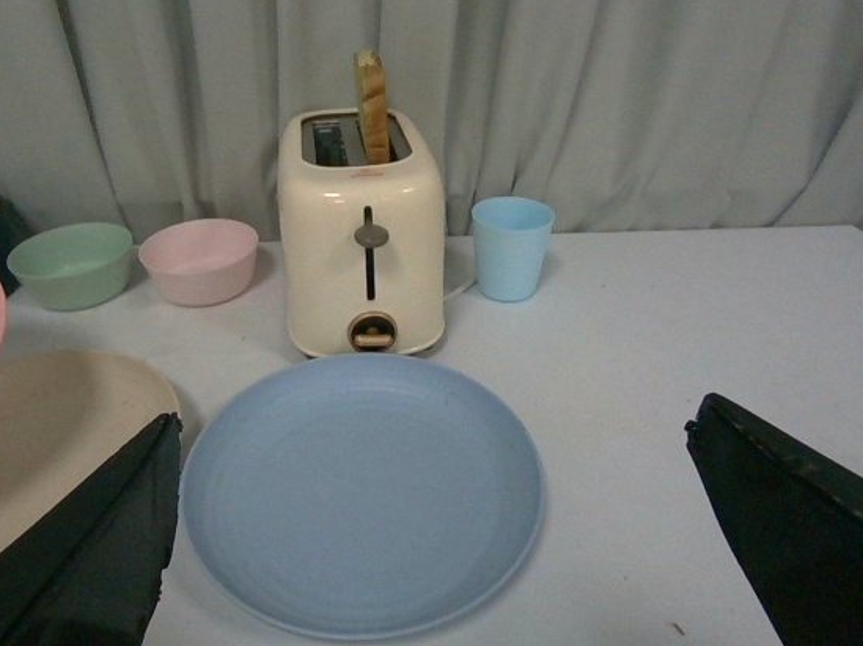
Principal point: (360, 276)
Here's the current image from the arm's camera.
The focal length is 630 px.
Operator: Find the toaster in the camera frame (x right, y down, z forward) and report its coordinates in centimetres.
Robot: (0.1, -3.7, 45.4)
